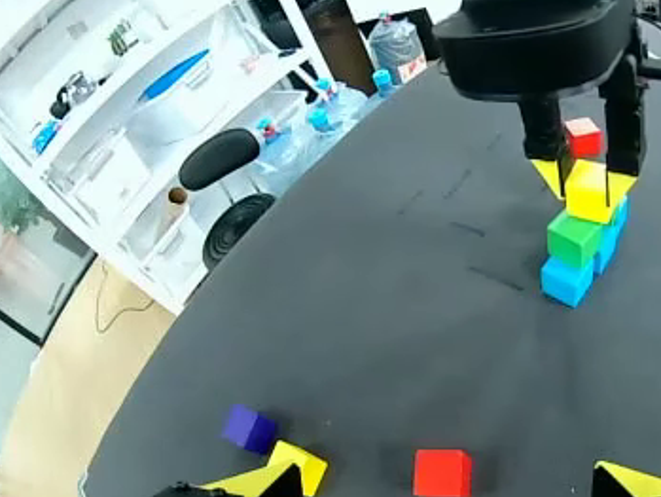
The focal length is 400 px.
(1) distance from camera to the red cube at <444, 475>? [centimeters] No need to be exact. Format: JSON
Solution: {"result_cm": 20}
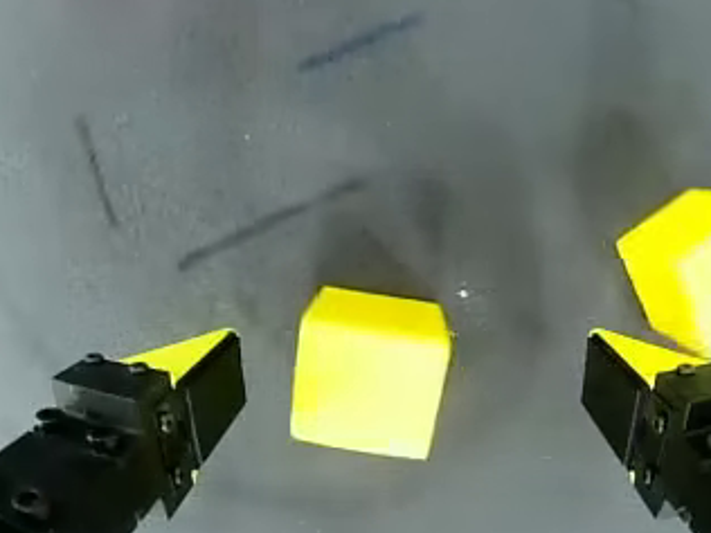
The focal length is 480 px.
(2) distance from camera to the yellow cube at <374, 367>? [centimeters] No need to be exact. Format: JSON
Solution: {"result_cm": 10}
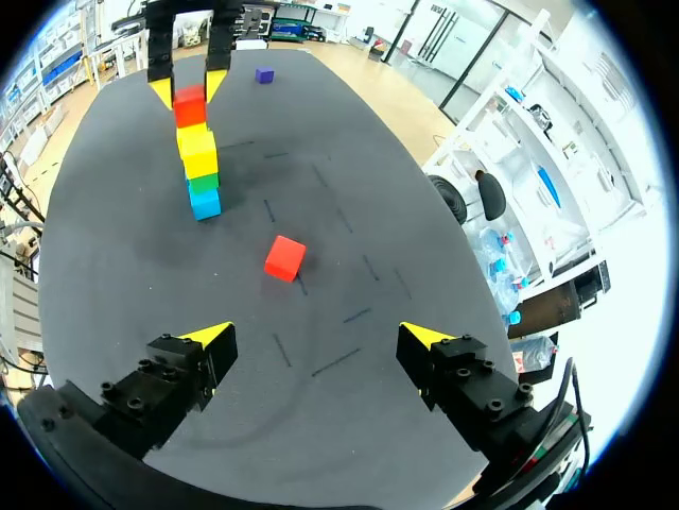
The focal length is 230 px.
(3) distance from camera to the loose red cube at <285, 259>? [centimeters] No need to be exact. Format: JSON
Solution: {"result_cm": 20}
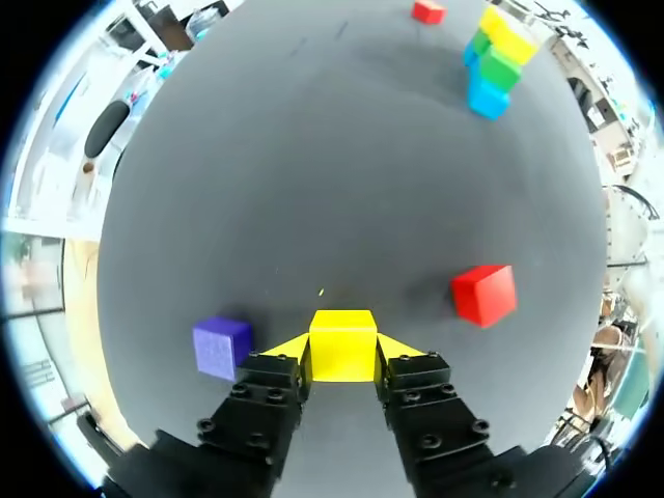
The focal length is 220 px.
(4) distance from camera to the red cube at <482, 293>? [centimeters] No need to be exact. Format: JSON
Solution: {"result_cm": 11}
